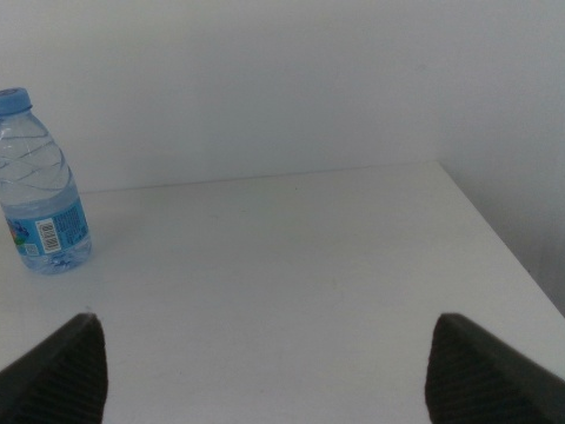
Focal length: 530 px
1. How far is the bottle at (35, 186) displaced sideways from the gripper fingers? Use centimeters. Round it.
left: 18
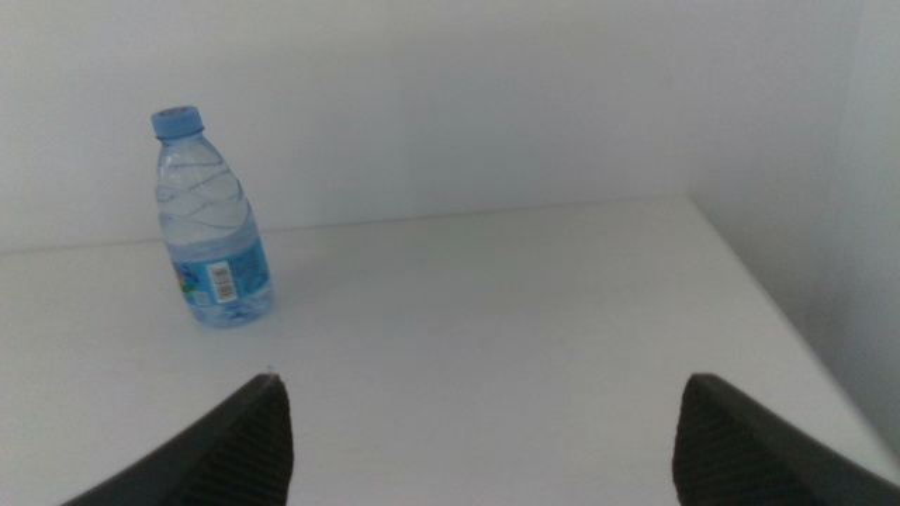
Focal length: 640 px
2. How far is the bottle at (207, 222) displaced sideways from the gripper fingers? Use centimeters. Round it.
left: 18
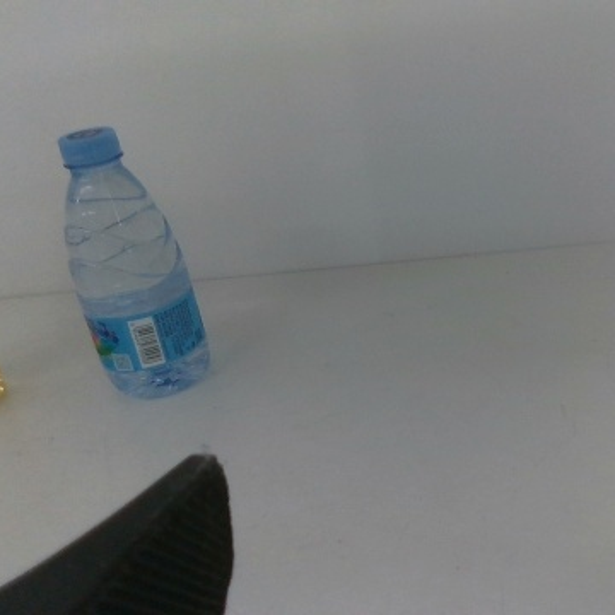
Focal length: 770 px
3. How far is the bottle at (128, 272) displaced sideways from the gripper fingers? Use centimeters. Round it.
left: 18
